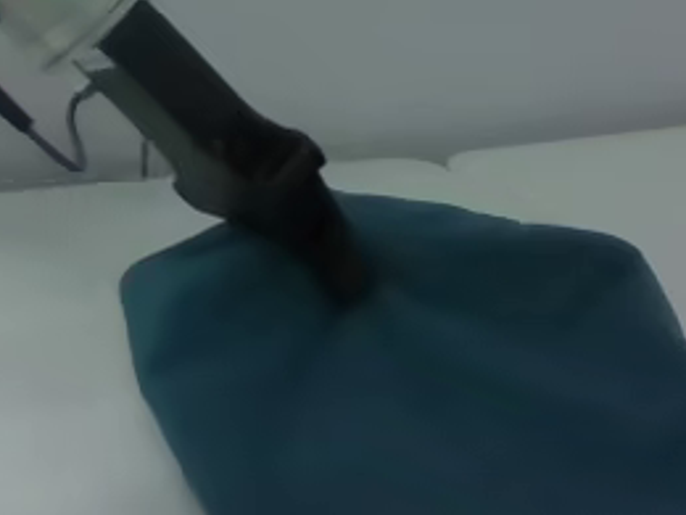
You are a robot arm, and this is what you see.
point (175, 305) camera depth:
69.3 centimetres
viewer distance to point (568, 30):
103.4 centimetres
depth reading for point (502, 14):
101.1 centimetres
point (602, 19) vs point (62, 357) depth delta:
34.5 centimetres
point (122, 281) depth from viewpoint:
73.7 centimetres
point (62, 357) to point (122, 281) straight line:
5.6 centimetres
